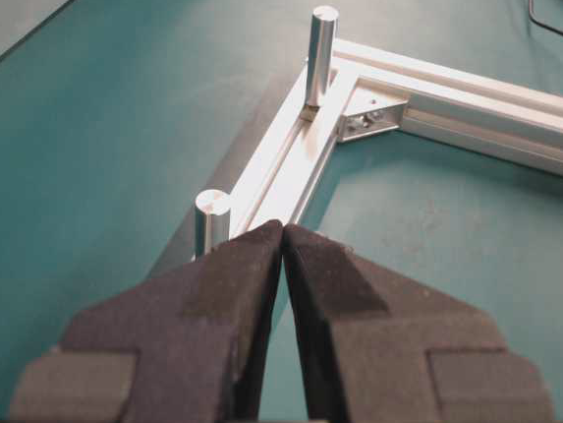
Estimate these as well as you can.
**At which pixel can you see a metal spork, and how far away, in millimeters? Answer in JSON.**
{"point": null, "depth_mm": null}

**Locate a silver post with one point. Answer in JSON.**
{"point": [213, 220]}

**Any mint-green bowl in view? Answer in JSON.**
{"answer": false}

